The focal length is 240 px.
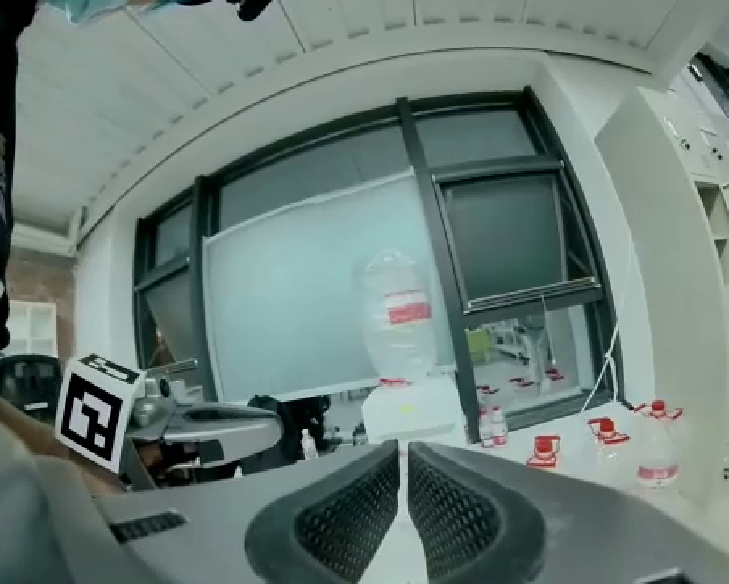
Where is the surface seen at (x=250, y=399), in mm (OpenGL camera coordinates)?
(-721, -642, -1370)

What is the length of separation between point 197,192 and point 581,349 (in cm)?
324.4

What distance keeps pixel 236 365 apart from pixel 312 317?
0.678 meters

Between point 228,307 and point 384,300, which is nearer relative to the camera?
point 384,300

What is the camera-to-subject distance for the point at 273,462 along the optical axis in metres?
1.172

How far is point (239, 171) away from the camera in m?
1.889

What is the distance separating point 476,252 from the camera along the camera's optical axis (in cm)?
139.1

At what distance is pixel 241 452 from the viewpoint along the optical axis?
17.0 centimetres

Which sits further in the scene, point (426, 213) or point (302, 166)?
point (302, 166)

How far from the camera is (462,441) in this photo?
0.634 meters

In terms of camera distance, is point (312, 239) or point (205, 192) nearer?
point (312, 239)

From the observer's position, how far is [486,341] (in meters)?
1.605

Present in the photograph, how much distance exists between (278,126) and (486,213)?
161.6 centimetres

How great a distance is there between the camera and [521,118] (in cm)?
149.9

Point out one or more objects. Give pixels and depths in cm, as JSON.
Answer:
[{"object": "dispenser", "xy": [410, 408], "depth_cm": 67.6}]

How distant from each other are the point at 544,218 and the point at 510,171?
0.387 meters

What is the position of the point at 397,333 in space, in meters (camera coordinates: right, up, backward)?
(0.103, -0.130, -0.749)

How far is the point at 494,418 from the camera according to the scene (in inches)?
38.42
